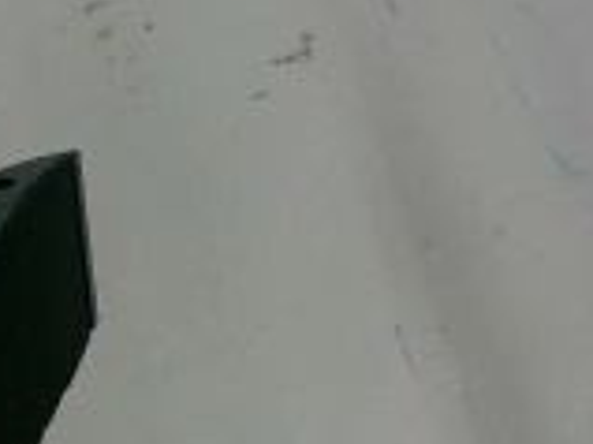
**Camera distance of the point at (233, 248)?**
26 cm, roughly.

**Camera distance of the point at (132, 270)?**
26 cm, roughly.

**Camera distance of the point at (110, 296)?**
26 cm, roughly.

